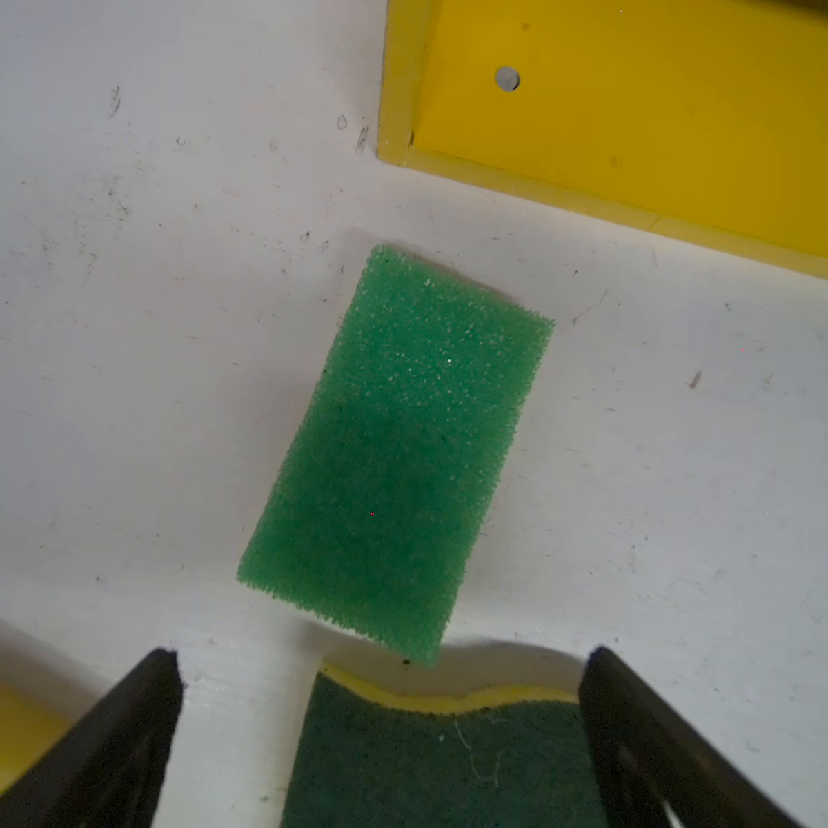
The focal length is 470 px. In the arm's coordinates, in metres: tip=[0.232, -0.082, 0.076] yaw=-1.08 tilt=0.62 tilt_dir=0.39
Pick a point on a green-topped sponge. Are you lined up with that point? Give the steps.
Green-topped sponge: pixel (399, 452)
Going straight down, the gripper lands at: (361, 606)
Error right in the image: about 0.012 m
Error up in the image: about 0.044 m
Image right, in the arm's axes = (cos(yaw), sin(yaw)) = (cos(-1.08), sin(-1.08)) = (0.471, -0.882)
Image up, in the arm's axes = (-sin(yaw), cos(yaw)) = (0.882, 0.471)
Move = error right * image right + error up * image up = 0.012 * (0.471, -0.882) + 0.044 * (0.882, 0.471) = (0.044, 0.010) m
Goal = tip + move = (0.232, -0.082) + (0.044, 0.010) = (0.276, -0.072) m
Distance to move = sqrt(0.044^2 + 0.010^2) = 0.045 m
Lined up (within 0.02 m)? 0.045 >= 0.02, so no
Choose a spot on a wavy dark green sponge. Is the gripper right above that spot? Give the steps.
Wavy dark green sponge: pixel (440, 760)
Going straight down, the gripper lands at: (361, 606)
Error right in the image: about 0.022 m
Error up in the image: about -0.039 m
Image right, in the arm's axes = (cos(yaw), sin(yaw)) = (cos(-1.08), sin(-1.08)) = (0.471, -0.882)
Image up, in the arm's axes = (-sin(yaw), cos(yaw)) = (0.882, 0.471)
Move = error right * image right + error up * image up = 0.022 * (0.471, -0.882) + (-0.039) * (0.882, 0.471) = (-0.024, -0.038) m
Goal = tip + move = (0.232, -0.082) + (-0.024, -0.038) = (0.208, -0.120) m
Distance to move = sqrt((-0.024)^2 + (-0.038)^2) = 0.045 m
Lined up (within 0.02 m)? 0.045 >= 0.02, so no
